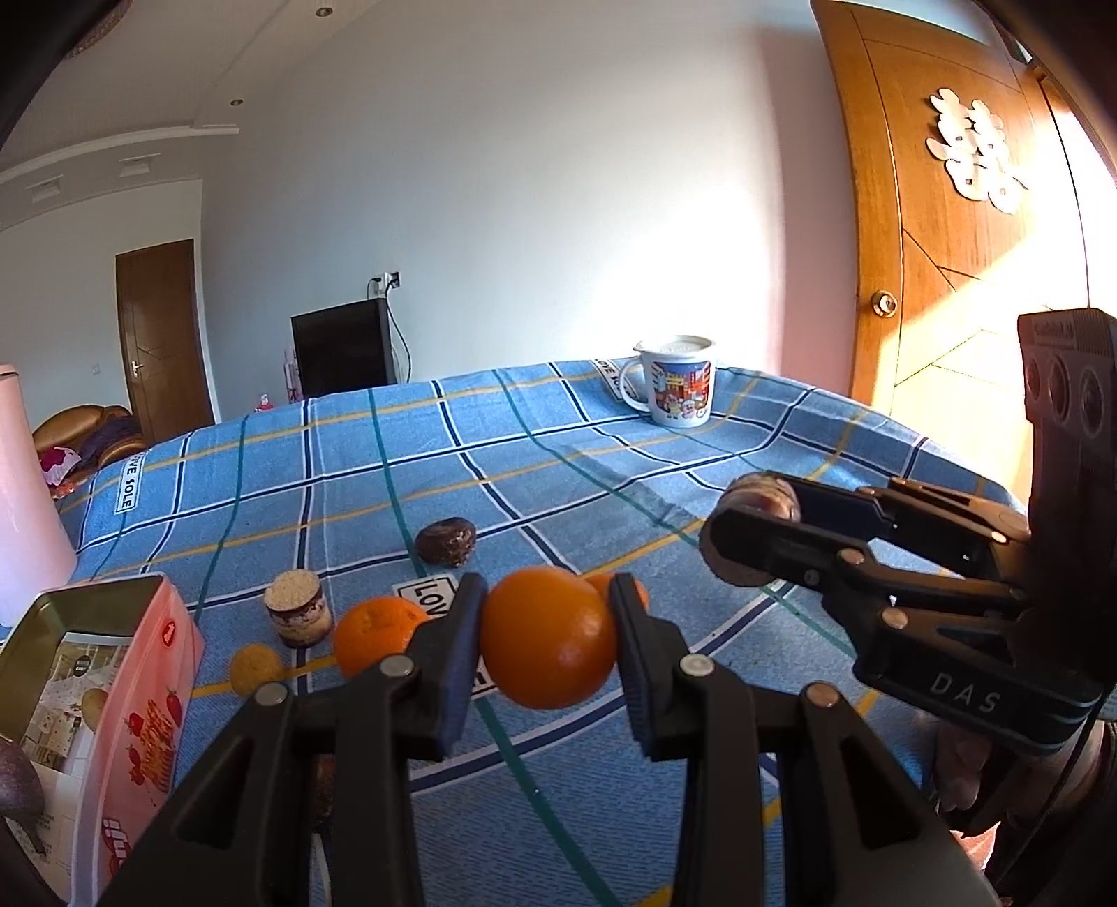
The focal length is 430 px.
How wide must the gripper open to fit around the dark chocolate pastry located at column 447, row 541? I'd say 3.7 centimeters.
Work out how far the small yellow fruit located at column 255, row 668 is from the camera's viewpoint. Looks like 14.6 centimeters.
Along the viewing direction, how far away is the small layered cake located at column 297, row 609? Estimated at 17.6 centimeters.
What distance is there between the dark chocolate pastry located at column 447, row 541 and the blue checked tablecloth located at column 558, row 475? approx 14.8 centimeters
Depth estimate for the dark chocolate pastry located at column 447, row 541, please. Close to 24.4 centimeters.
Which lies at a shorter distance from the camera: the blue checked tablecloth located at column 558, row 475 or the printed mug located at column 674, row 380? The blue checked tablecloth is nearer.
